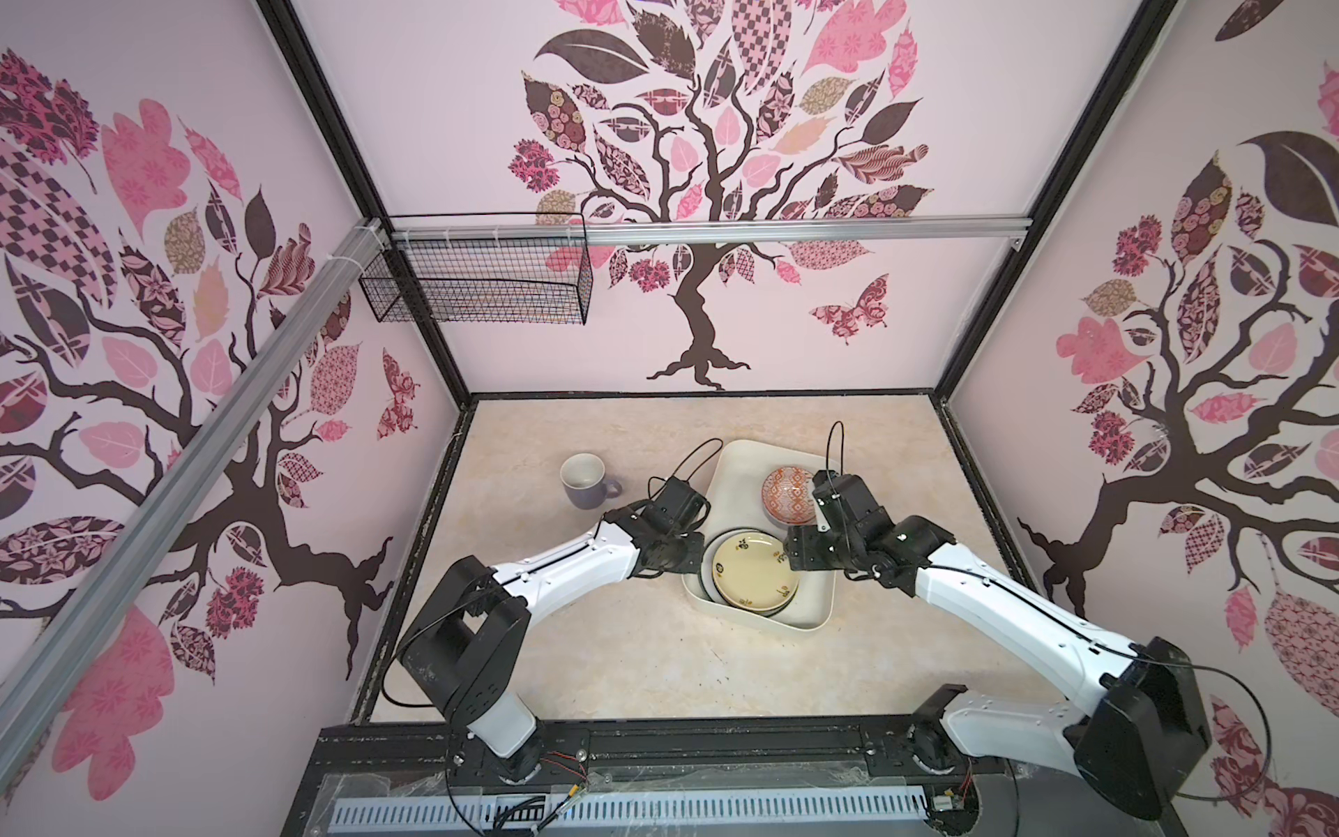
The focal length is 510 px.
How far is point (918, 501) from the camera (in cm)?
104.1
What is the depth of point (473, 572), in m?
0.47
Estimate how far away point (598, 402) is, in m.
1.23
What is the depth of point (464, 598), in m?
0.50
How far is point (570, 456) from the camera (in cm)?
101.0
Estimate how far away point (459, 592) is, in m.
0.46
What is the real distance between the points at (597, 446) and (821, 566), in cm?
59.0
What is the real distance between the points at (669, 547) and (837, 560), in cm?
23.3
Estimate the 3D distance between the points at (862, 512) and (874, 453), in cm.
54.3
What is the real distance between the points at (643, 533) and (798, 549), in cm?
25.8
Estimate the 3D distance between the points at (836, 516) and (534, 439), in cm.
73.8
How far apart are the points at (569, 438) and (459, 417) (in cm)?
31.7
